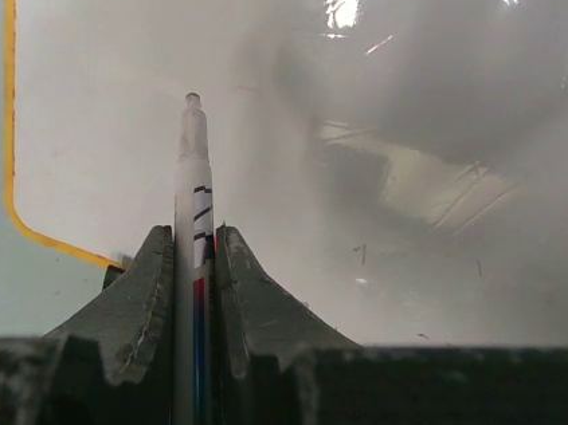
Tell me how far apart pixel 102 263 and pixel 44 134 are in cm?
7.5

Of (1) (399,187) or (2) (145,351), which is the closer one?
(2) (145,351)

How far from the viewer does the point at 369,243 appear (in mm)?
254

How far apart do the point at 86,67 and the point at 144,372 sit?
0.743 feet

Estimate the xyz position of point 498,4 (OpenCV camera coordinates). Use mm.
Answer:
(73, -72, 207)

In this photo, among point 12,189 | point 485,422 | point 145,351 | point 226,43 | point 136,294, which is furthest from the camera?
point 12,189

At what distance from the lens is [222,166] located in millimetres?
260

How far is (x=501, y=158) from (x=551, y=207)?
0.082 feet

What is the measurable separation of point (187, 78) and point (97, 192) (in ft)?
0.265

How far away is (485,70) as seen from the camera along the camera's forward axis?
217mm

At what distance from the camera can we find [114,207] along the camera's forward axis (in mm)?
285

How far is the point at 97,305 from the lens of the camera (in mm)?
92

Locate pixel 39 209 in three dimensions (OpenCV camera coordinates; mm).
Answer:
(-133, -1, 300)

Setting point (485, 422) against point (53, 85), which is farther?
point (53, 85)

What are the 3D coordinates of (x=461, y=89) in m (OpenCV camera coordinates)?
(0.064, -0.046, 0.221)

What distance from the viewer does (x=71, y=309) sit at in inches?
12.03

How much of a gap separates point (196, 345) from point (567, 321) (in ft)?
0.608

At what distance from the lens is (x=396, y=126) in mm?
233

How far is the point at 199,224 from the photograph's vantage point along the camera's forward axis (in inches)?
5.29

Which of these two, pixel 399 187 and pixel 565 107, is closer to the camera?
pixel 565 107

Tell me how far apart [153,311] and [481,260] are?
0.181 meters

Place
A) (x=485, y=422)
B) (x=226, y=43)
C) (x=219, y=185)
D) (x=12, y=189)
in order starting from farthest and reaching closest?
(x=12, y=189) > (x=219, y=185) > (x=226, y=43) > (x=485, y=422)

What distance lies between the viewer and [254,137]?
25.1 centimetres
